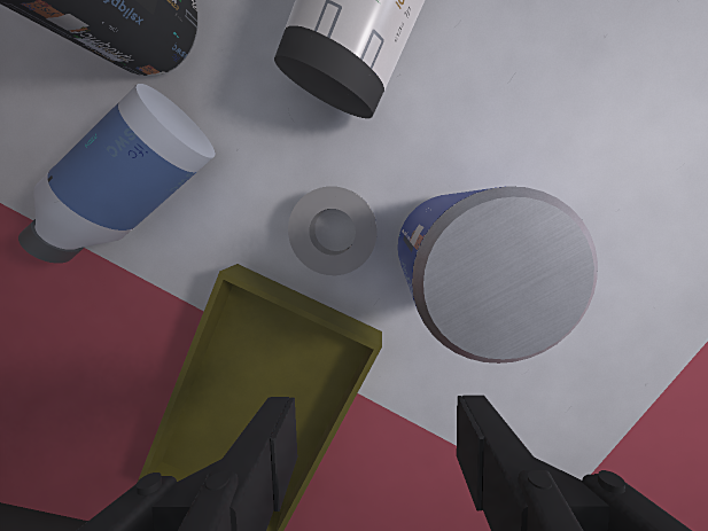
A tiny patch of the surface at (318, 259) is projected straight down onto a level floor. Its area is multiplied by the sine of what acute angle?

89 deg.

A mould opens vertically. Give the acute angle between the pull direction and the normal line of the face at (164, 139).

32 deg.

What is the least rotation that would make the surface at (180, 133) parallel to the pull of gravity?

1 deg.

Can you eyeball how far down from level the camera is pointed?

78 deg.

